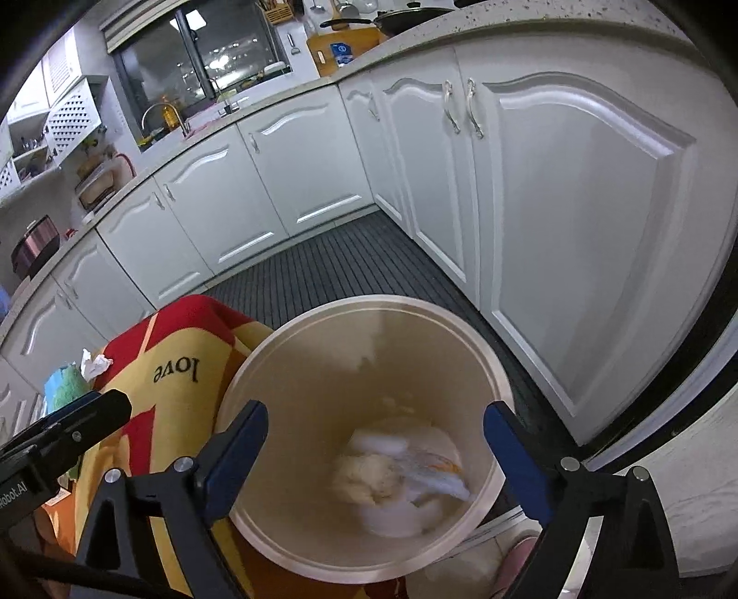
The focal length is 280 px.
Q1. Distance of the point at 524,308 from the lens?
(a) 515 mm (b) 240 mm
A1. (a) 515 mm

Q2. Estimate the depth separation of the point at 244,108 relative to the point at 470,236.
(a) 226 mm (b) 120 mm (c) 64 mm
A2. (a) 226 mm

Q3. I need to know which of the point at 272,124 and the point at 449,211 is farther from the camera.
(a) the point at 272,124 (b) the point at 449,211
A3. (a) the point at 272,124

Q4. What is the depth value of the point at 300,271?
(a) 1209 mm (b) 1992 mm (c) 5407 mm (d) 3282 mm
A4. (a) 1209 mm

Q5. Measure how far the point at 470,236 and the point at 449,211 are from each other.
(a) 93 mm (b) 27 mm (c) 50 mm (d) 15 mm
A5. (a) 93 mm

